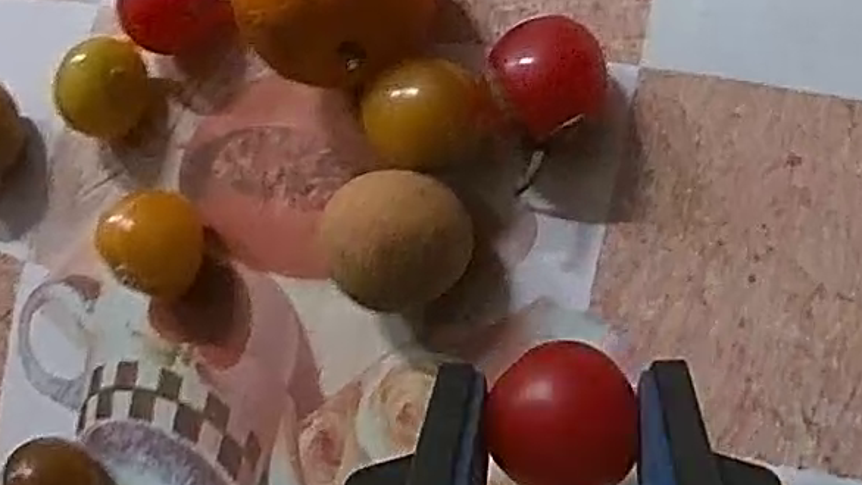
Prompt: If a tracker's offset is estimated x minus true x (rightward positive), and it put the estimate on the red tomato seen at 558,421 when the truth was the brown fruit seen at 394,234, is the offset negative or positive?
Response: positive

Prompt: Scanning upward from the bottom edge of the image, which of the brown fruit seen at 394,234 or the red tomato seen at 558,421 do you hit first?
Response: the red tomato

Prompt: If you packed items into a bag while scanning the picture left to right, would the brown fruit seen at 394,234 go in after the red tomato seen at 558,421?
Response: no

